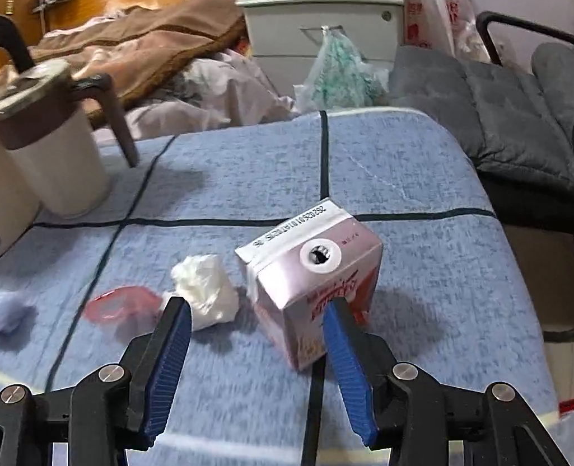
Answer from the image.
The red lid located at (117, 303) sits 6.9 inches from the camera.
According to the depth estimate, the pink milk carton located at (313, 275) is 5.0 inches from the camera.
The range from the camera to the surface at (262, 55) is 31.1 inches.
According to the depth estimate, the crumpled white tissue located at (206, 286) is 7.0 inches from the camera.
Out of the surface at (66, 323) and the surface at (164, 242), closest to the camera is the surface at (66, 323).
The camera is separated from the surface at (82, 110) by 9.6 inches.
